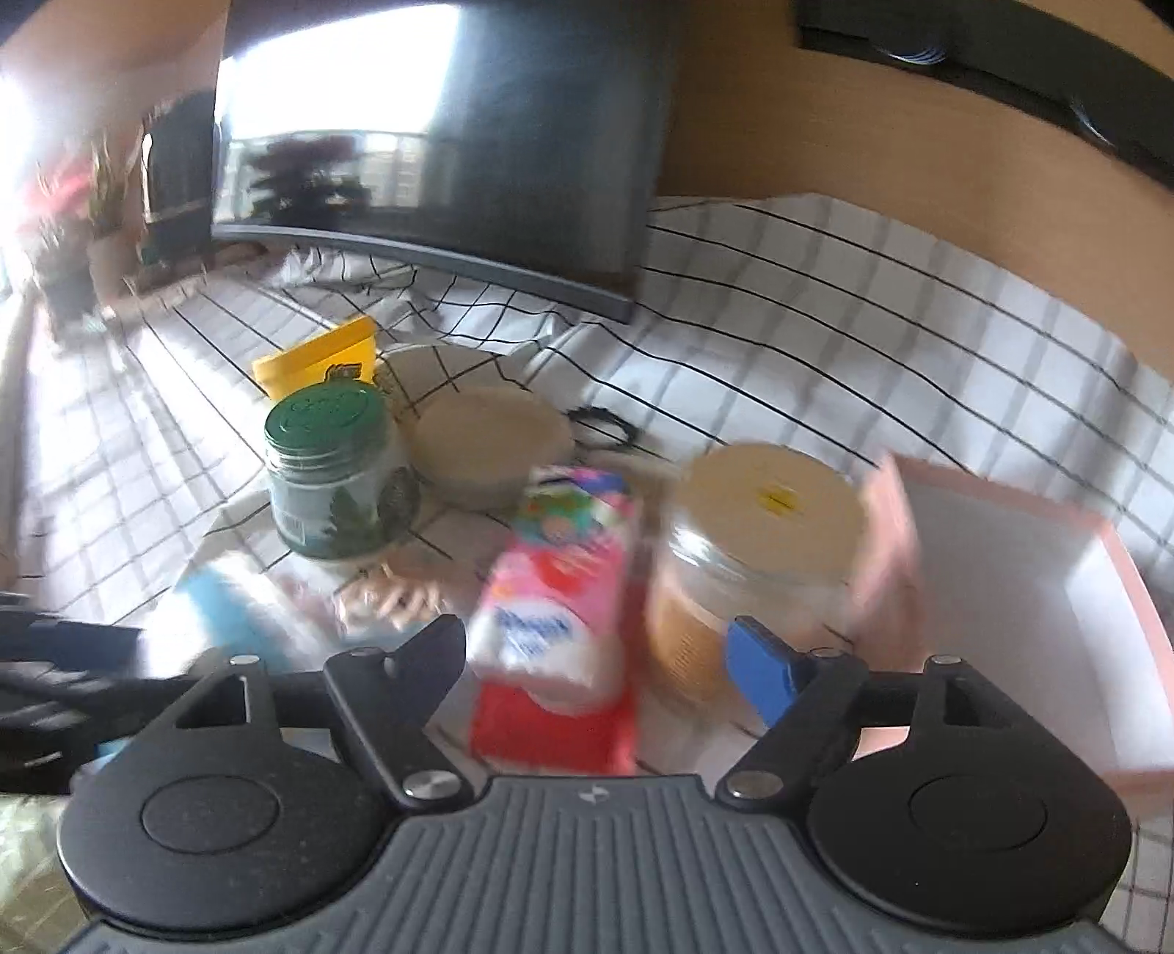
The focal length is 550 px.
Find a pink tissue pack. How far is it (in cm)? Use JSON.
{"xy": [558, 596], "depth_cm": 22.7}
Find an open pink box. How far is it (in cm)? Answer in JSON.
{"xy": [1019, 587], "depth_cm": 29.1}
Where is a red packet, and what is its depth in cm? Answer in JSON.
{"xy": [547, 726], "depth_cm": 21.2}
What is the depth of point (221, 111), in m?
0.508
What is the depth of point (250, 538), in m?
0.285
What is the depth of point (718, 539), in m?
0.171
